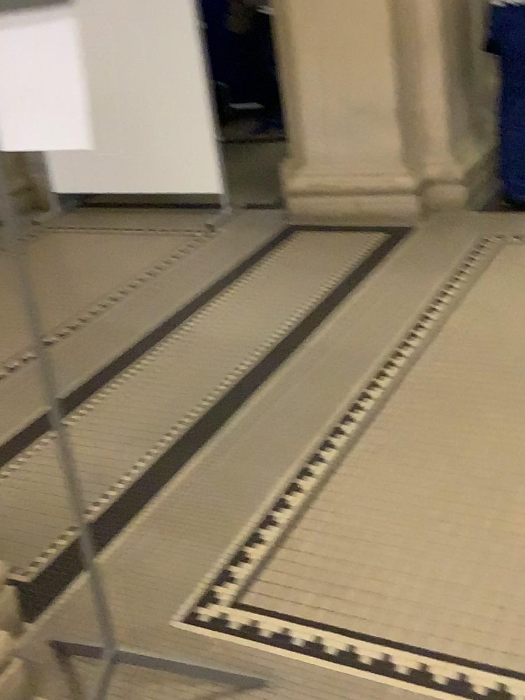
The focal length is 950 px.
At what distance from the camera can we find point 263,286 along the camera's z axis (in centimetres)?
419

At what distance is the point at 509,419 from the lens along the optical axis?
2879 millimetres

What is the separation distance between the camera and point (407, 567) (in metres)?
2.34

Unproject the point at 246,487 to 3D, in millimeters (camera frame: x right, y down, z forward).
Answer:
(-48, 387, 2738)

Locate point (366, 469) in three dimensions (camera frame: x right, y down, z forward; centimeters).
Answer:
(29, 34, 274)

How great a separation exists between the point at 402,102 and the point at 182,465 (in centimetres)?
254

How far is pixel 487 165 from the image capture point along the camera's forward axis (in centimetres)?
496

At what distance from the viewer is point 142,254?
479 cm

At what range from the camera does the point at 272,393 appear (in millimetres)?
3233

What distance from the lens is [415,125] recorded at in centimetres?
471

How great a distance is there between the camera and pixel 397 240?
176 inches

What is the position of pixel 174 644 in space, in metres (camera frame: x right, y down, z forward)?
(-0.20, 0.66, 2.20)

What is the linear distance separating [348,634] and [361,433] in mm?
861

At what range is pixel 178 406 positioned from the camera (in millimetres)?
3234
